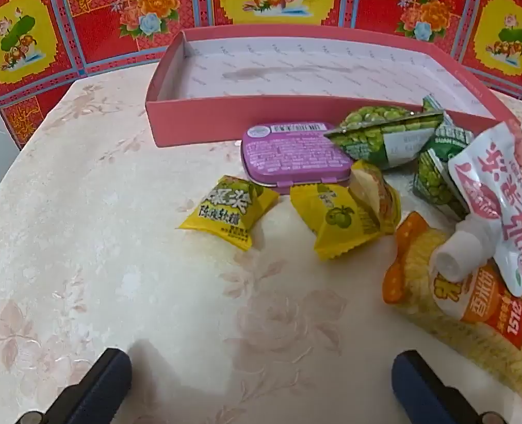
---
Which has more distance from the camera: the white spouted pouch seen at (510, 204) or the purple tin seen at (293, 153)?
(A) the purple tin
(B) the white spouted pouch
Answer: A
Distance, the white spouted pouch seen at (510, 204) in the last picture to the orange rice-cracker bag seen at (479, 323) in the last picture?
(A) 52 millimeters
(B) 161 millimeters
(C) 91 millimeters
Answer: A
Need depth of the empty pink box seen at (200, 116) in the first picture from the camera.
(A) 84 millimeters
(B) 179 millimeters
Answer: B
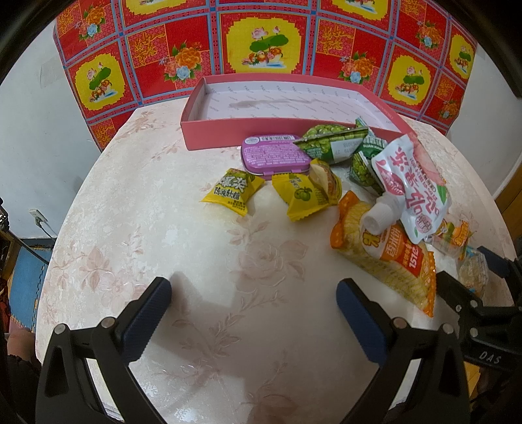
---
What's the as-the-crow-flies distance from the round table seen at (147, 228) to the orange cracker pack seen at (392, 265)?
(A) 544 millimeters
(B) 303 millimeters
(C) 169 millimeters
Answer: C
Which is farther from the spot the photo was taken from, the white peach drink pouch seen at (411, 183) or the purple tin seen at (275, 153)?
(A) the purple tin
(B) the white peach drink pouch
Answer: A
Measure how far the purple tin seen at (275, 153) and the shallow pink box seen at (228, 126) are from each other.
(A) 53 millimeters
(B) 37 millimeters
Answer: A
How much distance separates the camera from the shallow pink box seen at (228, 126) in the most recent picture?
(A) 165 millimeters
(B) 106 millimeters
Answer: A
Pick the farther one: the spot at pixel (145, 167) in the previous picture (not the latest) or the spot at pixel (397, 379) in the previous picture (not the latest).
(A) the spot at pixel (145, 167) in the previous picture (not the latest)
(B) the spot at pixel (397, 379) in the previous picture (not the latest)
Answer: A
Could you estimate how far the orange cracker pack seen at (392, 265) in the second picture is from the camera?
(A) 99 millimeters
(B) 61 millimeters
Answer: A
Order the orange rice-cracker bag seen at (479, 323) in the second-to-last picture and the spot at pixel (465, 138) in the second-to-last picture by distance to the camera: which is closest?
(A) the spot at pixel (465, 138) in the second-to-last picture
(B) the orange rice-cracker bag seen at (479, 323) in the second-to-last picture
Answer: B
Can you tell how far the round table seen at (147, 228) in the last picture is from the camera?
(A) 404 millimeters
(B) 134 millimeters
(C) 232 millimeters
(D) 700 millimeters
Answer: B
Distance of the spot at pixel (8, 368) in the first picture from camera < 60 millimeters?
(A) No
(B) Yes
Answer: A
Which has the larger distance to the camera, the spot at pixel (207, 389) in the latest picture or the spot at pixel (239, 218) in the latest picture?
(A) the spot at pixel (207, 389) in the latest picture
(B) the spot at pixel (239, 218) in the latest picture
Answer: B
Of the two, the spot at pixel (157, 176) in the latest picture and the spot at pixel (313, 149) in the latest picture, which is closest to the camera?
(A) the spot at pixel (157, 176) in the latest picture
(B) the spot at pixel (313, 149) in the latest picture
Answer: B
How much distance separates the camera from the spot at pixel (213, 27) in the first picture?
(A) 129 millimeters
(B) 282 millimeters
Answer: B
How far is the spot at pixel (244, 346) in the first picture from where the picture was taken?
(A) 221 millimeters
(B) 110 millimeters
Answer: B
